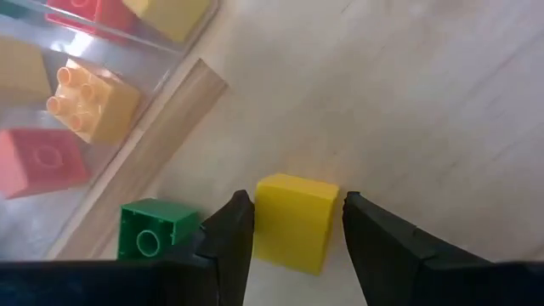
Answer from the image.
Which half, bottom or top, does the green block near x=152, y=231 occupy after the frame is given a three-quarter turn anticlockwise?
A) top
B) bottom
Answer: A)
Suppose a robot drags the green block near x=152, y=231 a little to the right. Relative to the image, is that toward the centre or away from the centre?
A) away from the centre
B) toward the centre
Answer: B)
